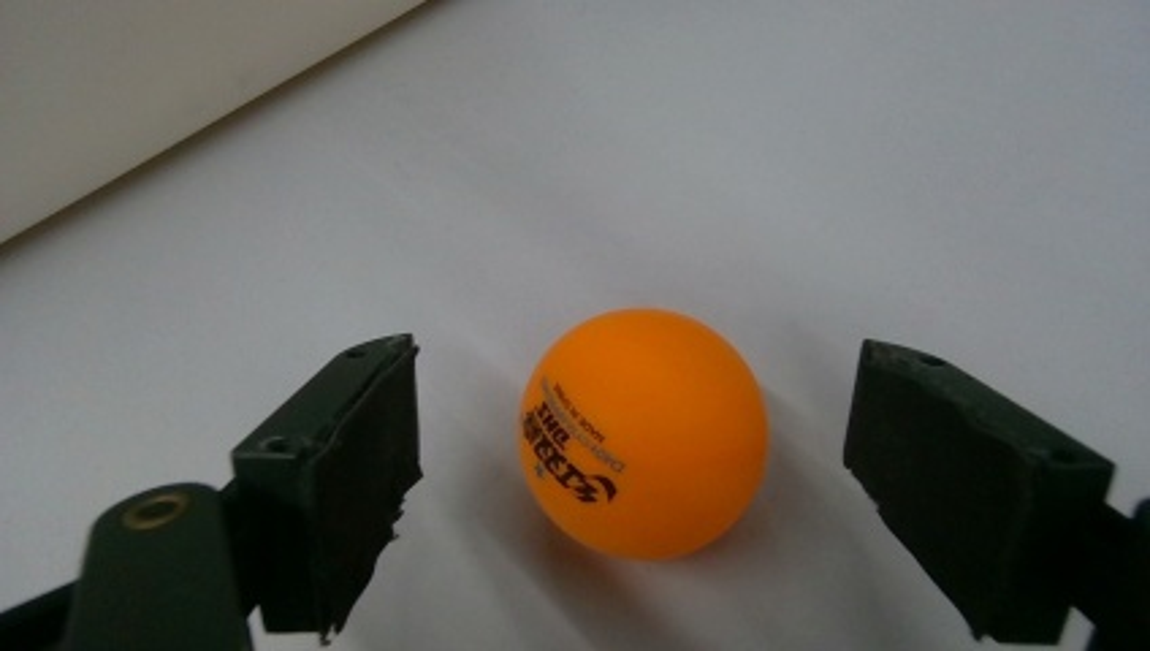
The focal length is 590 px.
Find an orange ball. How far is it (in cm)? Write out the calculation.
Position in the image: (644, 408)
Endpoints: (519, 434), (766, 434)
Span in the image = 766 − 519 = 247 px
Actual span ≈ 3.7 cm
Depth = focal length × actual span / span in the image = 590 × 3.7 / 247 = 8.8 cm
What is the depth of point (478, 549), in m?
0.108
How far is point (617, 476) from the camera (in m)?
0.079
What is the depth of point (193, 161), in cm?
16.4
